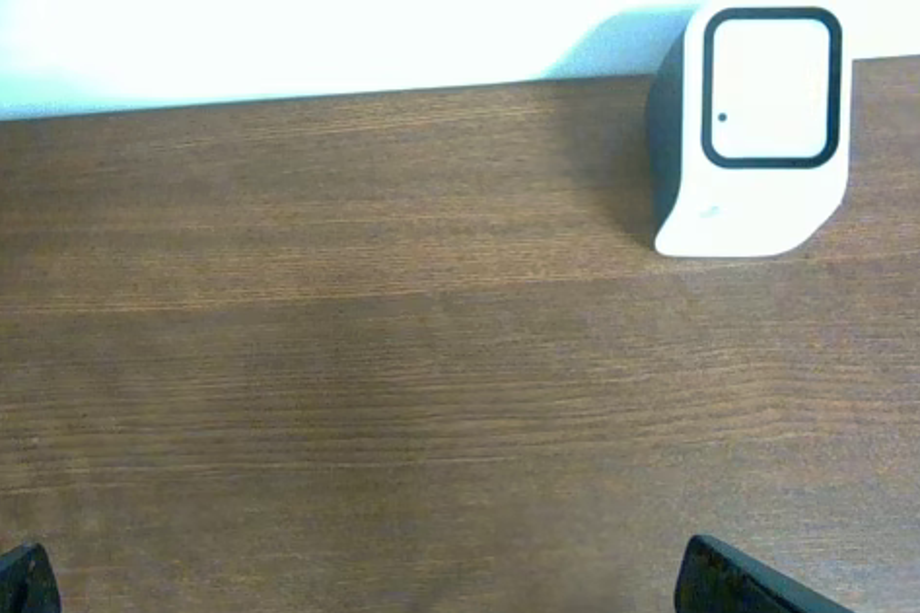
Aligning with the scanner at (x=749, y=127). Lateral correction? Vertical correction, in metres? right by 0.204, up by 0.032
Along the approach vector, what's the offset from the TCP to the scanner at (x=749, y=127), in metres? Digits only. 0.286
